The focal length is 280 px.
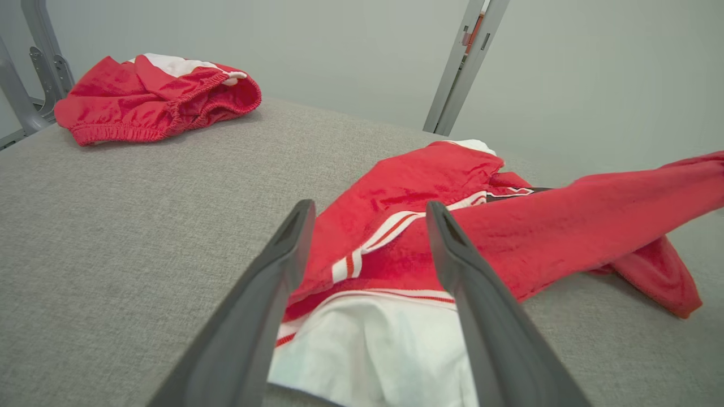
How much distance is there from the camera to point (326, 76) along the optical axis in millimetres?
670

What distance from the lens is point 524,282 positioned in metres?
0.189

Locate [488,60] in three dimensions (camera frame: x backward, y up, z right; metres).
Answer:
(-0.629, 0.307, 0.292)

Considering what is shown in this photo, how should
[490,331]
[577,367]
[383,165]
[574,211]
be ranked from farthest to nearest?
[383,165]
[574,211]
[577,367]
[490,331]

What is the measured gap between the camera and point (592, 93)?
25.75 inches

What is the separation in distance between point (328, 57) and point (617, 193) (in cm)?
60.8

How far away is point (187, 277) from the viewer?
0.169m

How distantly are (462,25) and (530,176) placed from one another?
1.332 feet

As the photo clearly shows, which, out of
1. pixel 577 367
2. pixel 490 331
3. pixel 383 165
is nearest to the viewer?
pixel 490 331

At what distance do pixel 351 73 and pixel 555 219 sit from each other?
22.81 inches

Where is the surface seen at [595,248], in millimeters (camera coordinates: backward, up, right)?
(-199, -41, 173)

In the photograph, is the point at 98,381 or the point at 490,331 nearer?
the point at 490,331

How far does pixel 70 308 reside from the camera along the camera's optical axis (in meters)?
0.142

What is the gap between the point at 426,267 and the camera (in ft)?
0.604

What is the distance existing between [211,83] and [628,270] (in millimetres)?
429

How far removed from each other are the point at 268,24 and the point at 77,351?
0.667 meters

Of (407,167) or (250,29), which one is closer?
(407,167)

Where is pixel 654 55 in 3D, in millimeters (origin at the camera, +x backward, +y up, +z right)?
(-589, 316, 666)

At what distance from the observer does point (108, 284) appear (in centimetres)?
15.6

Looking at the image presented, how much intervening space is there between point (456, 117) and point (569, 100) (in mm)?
273

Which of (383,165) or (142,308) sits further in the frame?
(383,165)

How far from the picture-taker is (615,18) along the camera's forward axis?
1.826ft

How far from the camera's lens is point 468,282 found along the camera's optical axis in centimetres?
7.2
